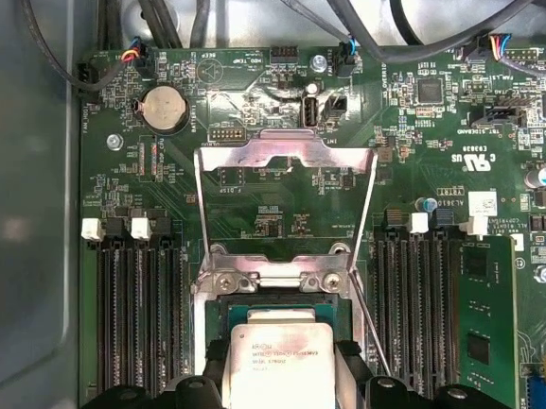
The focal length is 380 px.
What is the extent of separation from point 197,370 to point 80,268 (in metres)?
0.07

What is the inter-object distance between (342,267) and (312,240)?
1.8cm

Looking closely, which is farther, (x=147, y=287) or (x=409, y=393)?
(x=147, y=287)

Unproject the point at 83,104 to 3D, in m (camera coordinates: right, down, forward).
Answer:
(-0.088, -0.047, 0.171)

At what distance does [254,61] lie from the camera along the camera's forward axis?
0.17 m

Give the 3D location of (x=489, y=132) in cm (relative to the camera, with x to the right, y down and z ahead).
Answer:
(10.0, -3.3, 17.6)

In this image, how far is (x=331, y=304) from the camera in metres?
0.16

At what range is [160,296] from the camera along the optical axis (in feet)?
0.54

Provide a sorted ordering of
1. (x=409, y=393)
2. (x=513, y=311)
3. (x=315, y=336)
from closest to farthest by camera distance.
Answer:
(x=409, y=393), (x=513, y=311), (x=315, y=336)

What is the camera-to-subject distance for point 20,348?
12.8cm

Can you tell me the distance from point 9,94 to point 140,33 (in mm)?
84

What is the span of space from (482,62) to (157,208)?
0.17m

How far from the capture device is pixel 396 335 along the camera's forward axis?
16.7 centimetres

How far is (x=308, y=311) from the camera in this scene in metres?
0.16

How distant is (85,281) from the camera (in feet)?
0.54

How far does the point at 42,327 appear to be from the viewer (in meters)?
0.14

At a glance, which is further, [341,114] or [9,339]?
[341,114]

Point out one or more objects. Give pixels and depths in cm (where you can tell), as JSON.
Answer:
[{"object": "cpu cover", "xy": [243, 157], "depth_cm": 12.6}, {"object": "thin wire locking lever", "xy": [368, 324]}, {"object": "green card", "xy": [485, 330], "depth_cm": 14.8}]
